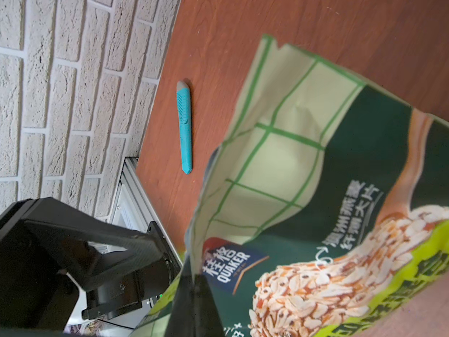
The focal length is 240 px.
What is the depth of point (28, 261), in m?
0.141
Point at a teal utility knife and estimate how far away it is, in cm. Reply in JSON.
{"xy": [185, 127], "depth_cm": 42.9}
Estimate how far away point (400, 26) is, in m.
0.202
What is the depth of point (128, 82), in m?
0.560
